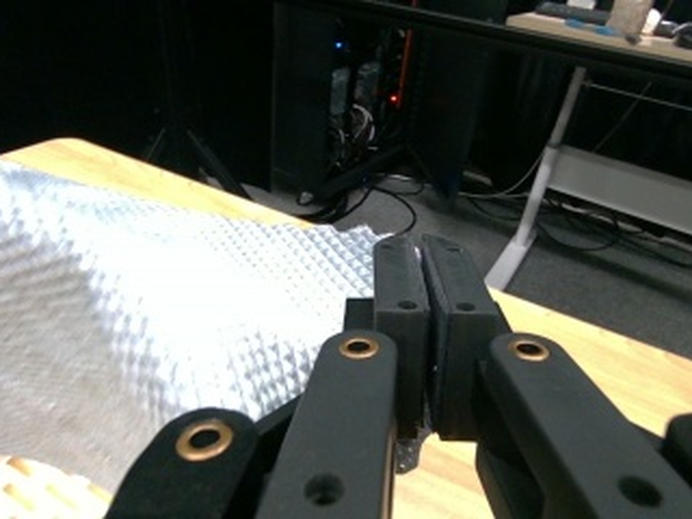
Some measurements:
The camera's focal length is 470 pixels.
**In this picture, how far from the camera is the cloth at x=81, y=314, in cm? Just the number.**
10.3

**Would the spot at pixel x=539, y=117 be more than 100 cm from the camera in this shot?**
yes

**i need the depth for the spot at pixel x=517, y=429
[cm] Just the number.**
6.0

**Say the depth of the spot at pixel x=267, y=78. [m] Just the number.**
1.554

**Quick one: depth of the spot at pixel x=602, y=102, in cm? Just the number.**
148.4

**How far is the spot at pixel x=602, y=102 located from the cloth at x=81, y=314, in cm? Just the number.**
173.1

